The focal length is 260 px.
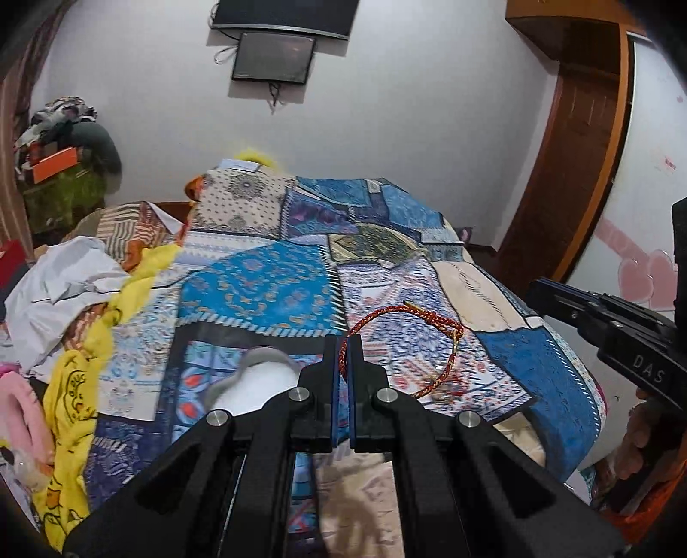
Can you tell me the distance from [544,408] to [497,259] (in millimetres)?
2318

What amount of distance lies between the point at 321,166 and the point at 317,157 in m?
0.063

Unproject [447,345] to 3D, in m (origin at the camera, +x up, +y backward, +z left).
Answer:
(-0.080, -0.286, -0.120)

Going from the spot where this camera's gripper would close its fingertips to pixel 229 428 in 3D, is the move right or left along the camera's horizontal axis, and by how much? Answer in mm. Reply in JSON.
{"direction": "left", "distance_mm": 33}

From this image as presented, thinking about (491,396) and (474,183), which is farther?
(474,183)

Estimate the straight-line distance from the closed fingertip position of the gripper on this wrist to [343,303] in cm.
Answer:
24.1

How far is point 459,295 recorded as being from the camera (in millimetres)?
419

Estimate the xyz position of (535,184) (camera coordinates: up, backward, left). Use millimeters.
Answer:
(766, -1665, -1577)

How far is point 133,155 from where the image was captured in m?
1.059

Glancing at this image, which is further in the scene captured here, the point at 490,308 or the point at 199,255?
the point at 199,255

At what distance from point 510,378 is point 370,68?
5.171 ft

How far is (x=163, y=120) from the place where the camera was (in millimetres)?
1019

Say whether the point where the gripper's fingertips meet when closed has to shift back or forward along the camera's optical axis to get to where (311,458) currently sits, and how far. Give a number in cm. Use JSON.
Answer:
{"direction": "forward", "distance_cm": 5.7}

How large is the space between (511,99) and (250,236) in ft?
6.861

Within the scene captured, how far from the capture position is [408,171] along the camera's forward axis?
1608 mm

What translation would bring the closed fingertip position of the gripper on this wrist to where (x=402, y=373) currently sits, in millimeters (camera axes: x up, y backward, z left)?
(-61, -115, -57)

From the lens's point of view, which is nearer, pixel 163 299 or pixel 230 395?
pixel 230 395

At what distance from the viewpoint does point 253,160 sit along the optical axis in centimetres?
133.1

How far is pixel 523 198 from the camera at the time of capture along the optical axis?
181.6 centimetres

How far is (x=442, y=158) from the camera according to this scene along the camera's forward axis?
1591 mm

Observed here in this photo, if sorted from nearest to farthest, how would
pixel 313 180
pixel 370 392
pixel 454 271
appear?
pixel 370 392 → pixel 454 271 → pixel 313 180

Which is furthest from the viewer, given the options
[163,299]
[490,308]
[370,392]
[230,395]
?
[490,308]

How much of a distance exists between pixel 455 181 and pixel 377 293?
169.4cm

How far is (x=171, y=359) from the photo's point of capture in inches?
9.37

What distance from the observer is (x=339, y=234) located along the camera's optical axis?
0.577 meters

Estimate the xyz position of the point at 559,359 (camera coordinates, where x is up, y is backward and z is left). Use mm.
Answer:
(-135, -308, -351)

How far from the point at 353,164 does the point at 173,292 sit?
1.425 metres
